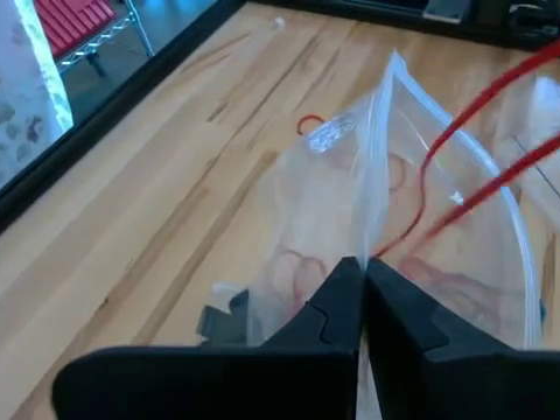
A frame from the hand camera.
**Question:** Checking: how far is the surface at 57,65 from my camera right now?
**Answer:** Approx. 1.35 meters.

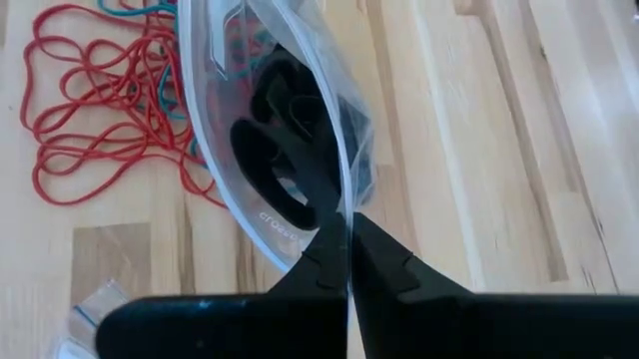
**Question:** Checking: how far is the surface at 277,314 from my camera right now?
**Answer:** Approx. 0.04 meters.

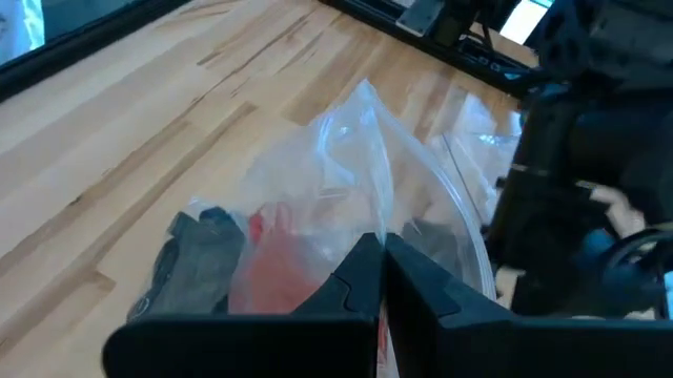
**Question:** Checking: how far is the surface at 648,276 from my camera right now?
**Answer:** Approx. 0.18 meters.

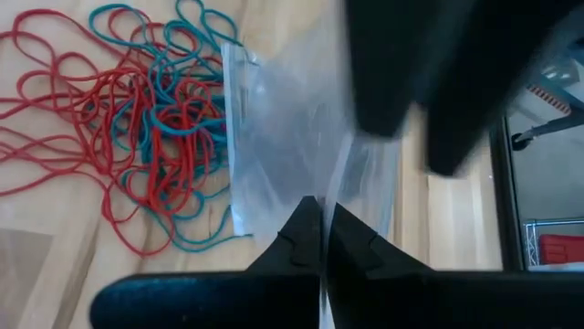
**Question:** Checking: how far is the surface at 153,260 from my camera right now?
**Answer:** Approx. 0.21 meters.

